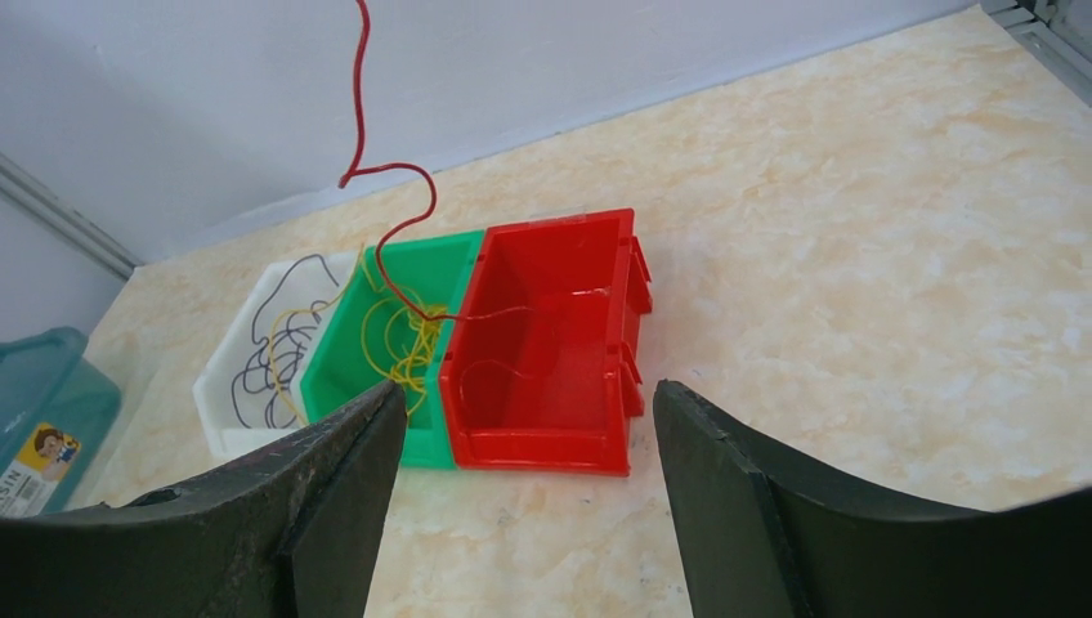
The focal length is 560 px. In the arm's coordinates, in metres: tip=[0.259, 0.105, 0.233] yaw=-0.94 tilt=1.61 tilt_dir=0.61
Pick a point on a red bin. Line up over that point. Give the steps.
Red bin: at (540, 376)
Spot straight below the gripper: (685, 609)
Gap right in the picture ≈ -0.081 m
Gap up in the picture ≈ 0.172 m
Picture right, in the arm's axes = (cos(yaw), sin(yaw)) = (cos(-0.94), sin(-0.94)) = (0.590, -0.808)
Picture up, in the arm's axes = (-sin(yaw), cos(yaw)) = (0.808, 0.590)
Move = gap right · picture right + gap up · picture up = -0.081 · (0.590, -0.808) + 0.172 · (0.808, 0.590) = (0.091, 0.167) m
Goal = tip + move = (0.259, 0.105) + (0.091, 0.167) = (0.350, 0.272) m
Length of the move = √(0.091² + 0.167²) = 0.190 m
Lined up before moving (within 0.02 m)? 0.190 ≥ 0.02, so no
